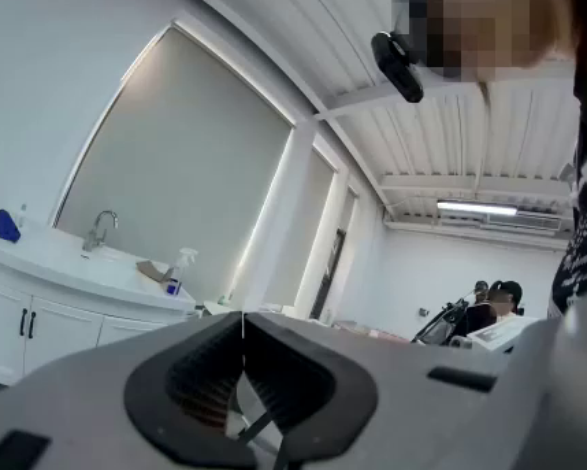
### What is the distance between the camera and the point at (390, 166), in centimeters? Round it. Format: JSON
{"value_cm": 308}

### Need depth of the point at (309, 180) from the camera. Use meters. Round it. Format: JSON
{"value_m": 2.53}

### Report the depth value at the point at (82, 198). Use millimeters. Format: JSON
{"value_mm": 826}

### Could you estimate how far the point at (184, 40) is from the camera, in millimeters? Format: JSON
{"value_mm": 1072}

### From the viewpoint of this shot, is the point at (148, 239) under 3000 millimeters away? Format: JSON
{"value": true}

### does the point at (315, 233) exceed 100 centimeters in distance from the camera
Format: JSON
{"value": true}

